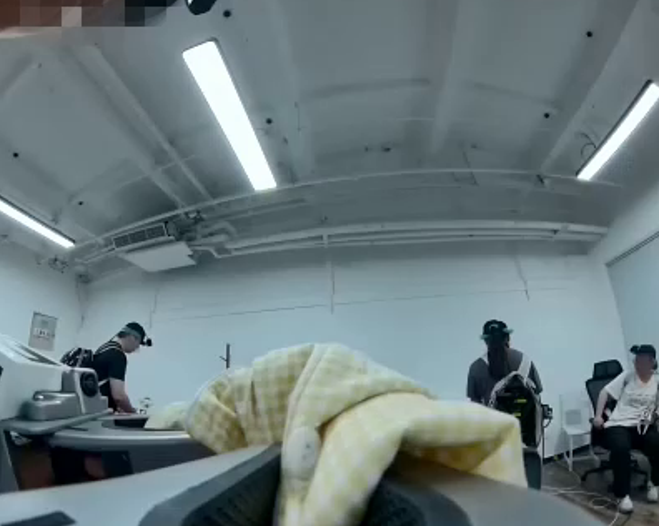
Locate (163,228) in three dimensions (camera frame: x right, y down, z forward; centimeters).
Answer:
(-169.9, -41.3, 235.2)

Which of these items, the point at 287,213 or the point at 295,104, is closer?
the point at 295,104

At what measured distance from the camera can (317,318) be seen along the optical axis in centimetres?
264.2

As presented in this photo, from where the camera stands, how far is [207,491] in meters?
0.06

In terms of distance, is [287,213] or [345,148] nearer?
[345,148]

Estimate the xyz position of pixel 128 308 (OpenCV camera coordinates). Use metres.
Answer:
(-2.812, 0.529, 2.903)

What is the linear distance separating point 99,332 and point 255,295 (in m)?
2.59

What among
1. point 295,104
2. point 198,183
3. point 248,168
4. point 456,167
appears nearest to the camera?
point 248,168

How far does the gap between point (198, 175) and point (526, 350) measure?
3.99 metres

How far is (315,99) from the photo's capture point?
84.37 inches

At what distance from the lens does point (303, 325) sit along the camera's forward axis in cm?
262.0

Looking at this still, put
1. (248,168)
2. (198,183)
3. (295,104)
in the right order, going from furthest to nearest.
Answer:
(198,183) > (295,104) > (248,168)

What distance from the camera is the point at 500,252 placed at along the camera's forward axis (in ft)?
9.29

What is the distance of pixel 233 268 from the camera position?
3002 mm

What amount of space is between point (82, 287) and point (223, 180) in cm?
310.7

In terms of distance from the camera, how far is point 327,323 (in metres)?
2.61

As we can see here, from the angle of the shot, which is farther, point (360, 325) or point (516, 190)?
point (516, 190)

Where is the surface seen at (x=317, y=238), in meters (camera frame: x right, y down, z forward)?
(-0.126, -0.248, 2.591)

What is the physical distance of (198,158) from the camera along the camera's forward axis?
233.4cm

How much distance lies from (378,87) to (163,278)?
3.33m

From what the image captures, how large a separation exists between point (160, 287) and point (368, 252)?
276.2 cm

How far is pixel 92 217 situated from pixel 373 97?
11.256 ft

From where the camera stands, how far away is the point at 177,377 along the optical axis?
243.3cm
